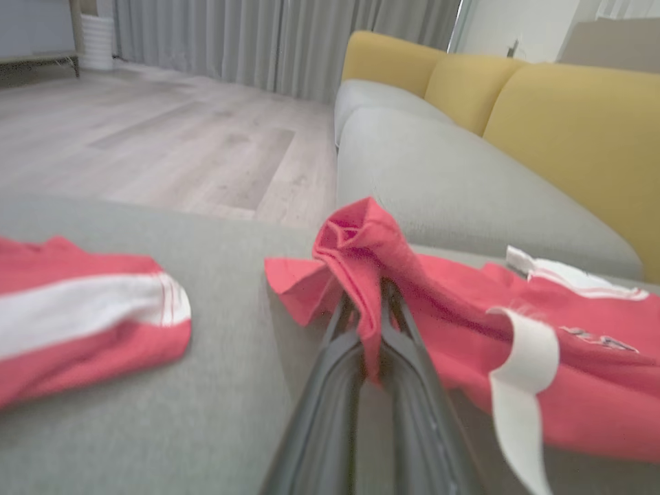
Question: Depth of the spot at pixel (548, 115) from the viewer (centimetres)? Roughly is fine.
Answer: 102 cm

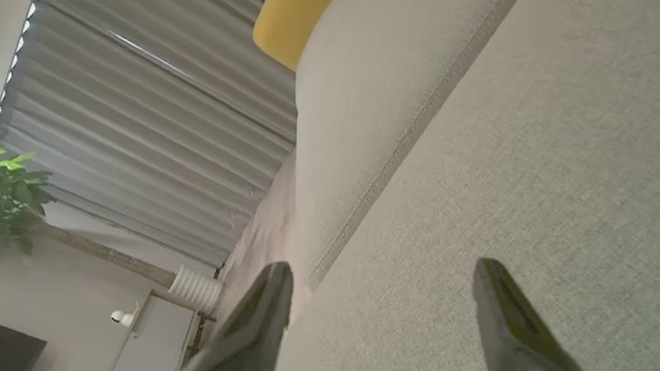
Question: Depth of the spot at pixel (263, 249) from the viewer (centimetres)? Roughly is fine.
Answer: 287 cm

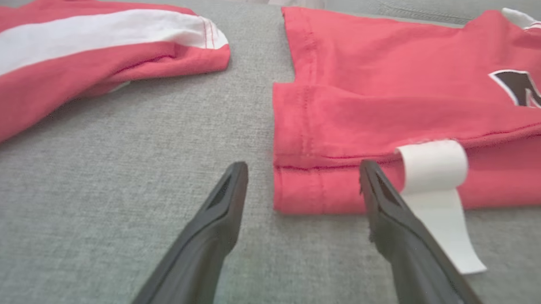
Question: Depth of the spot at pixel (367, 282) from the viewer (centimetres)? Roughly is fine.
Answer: 10 cm

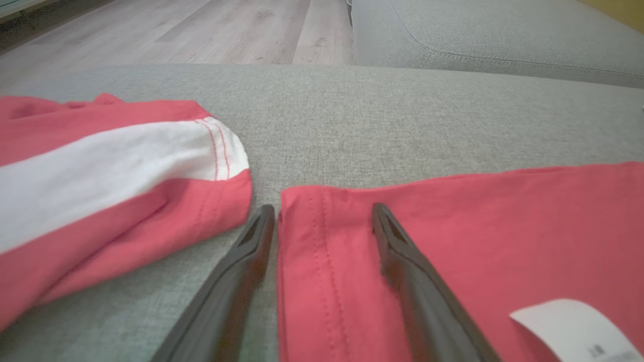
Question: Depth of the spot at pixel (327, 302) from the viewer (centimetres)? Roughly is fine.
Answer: 8 cm

